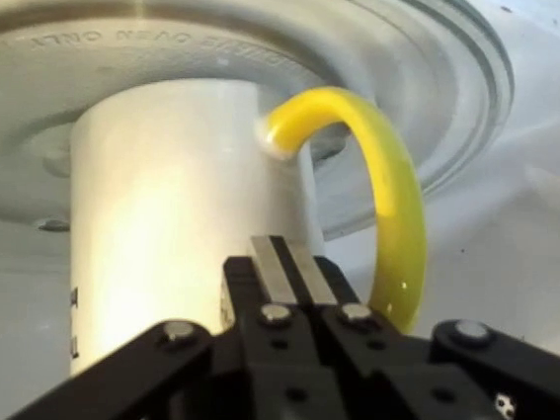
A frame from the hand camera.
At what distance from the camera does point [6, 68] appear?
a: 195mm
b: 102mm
a
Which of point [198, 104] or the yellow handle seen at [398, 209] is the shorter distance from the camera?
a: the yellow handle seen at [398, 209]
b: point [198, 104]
a
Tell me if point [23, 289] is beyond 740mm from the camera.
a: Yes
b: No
b
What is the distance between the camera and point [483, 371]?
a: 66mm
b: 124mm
b
